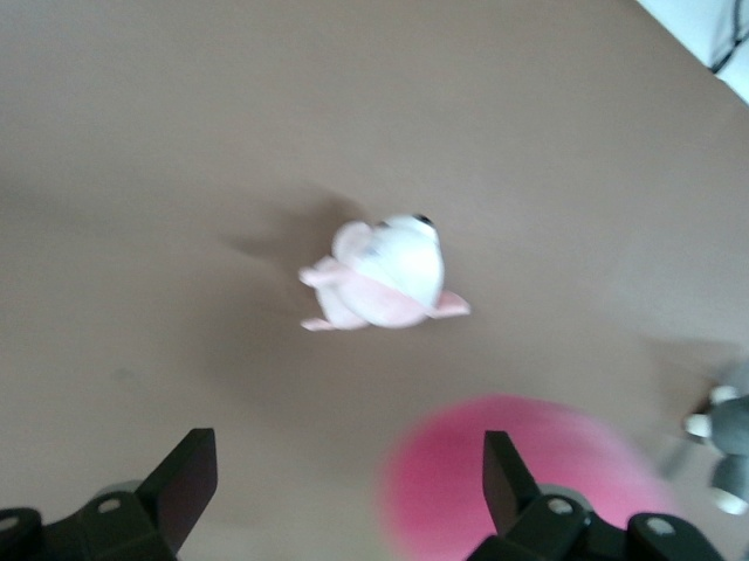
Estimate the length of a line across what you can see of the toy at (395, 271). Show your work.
Actual span ≈ 13.0 cm
Opposite edges: (307, 284), (443, 265)
Span in the image = √((443 − 307)² + (284 − 265)²) = 137 px
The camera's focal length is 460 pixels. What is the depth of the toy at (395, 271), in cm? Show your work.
Depth = focal length × actual span / span in the image = 460 × 13.0 / 137 = 43.6 cm
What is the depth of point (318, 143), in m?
0.51
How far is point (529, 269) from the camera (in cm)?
63.6
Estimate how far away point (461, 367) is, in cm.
64.8
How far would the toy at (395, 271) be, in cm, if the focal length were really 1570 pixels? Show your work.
Depth = focal length × actual span / span in the image = 1570 × 13.0 / 137 = 149.0 cm
